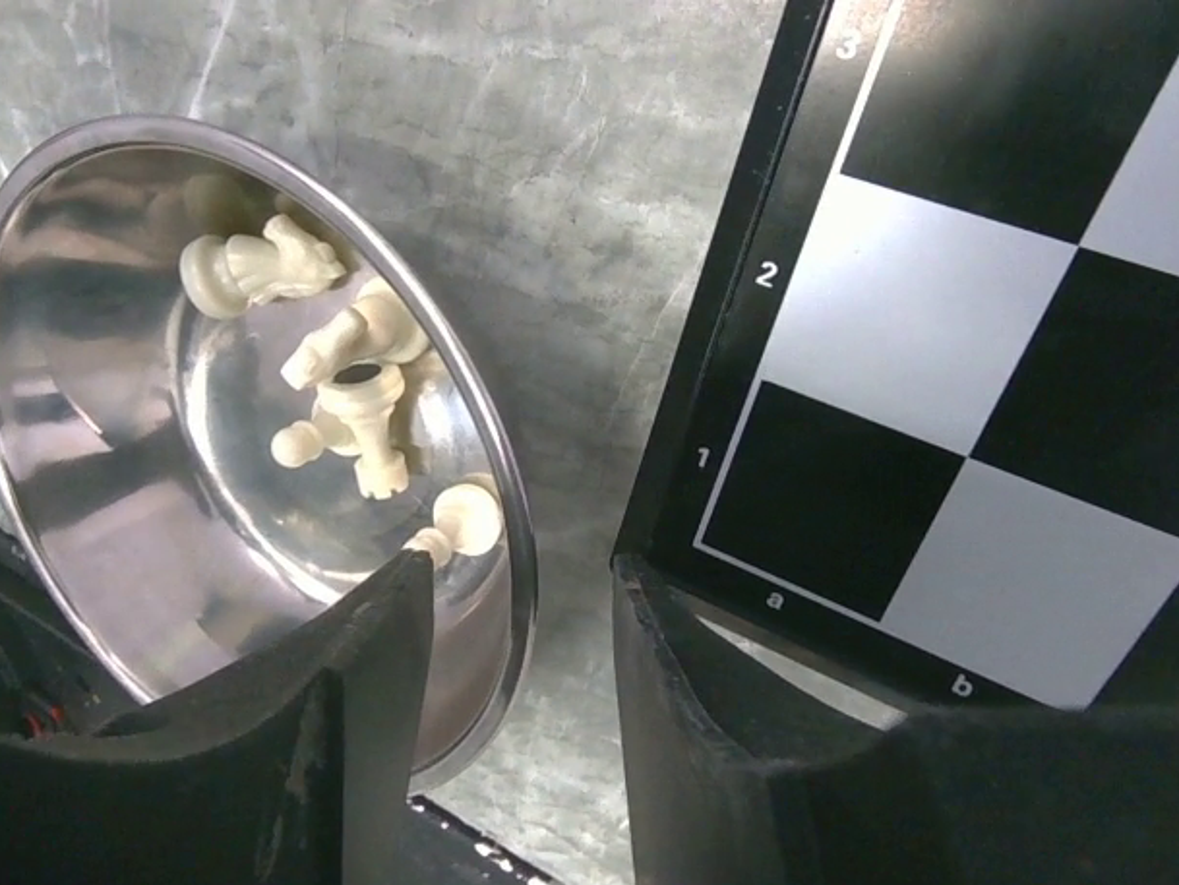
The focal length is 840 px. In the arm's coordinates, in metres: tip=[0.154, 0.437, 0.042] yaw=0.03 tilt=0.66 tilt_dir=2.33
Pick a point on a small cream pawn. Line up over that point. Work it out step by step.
Small cream pawn: pixel (465, 533)
Where the gripper would land: (587, 505)
Offset right in the image ≈ -0.025 m
Offset up in the image ≈ -0.008 m
Image right, in the arm's axes = (cos(yaw), sin(yaw)) = (cos(0.03), sin(0.03)) = (1.000, 0.030)
Image up, in the arm's axes = (-sin(yaw), cos(yaw)) = (-0.030, 1.000)
Move = offset right * image right + offset up * image up = -0.025 * (1.000, 0.030) + (-0.008) * (-0.030, 1.000) = (-0.025, -0.009) m
New position = tip + move = (0.154, 0.437) + (-0.025, -0.009) = (0.129, 0.428) m
Length of the move = sqrt((-0.025)^2 + (-0.009)^2) = 0.027 m
Lined up to begin with (within 0.02 m)? 0.027 >= 0.02, so no
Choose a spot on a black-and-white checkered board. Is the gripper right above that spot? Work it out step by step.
Black-and-white checkered board: pixel (1046, 440)
Where the gripper would land: (587, 505)
Offset right in the image ≈ 0.076 m
Offset up in the image ≈ 0.033 m
Image right, in the arm's axes = (cos(yaw), sin(yaw)) = (cos(0.03), sin(0.03)) = (1.000, 0.030)
Image up, in the arm's axes = (-sin(yaw), cos(yaw)) = (-0.030, 1.000)
Move = offset right * image right + offset up * image up = 0.076 * (1.000, 0.030) + 0.033 * (-0.030, 1.000) = (0.075, 0.035) m
New position = tip + move = (0.154, 0.437) + (0.075, 0.035) = (0.229, 0.472) m
Length of the move = sqrt(0.075^2 + 0.035^2) = 0.083 m
Lined up (within 0.02 m)? 0.083 >= 0.02, so no
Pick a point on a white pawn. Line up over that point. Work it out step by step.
White pawn: pixel (242, 270)
Where the gripper would land: (587, 505)
Offset right in the image ≈ -0.074 m
Offset up in the image ≈ 0.044 m
Image right, in the arm's axes = (cos(yaw), sin(yaw)) = (cos(0.03), sin(0.03)) = (1.000, 0.030)
Image up, in the arm's axes = (-sin(yaw), cos(yaw)) = (-0.030, 1.000)
Move = offset right * image right + offset up * image up = -0.074 * (1.000, 0.030) + 0.044 * (-0.030, 1.000) = (-0.075, 0.042) m
New position = tip + move = (0.154, 0.437) + (-0.075, 0.042) = (0.079, 0.479) m
Length of the move = sqrt((-0.075)^2 + 0.042^2) = 0.086 m
Lined up to begin with (within 0.02 m)? 0.086 >= 0.02, so no
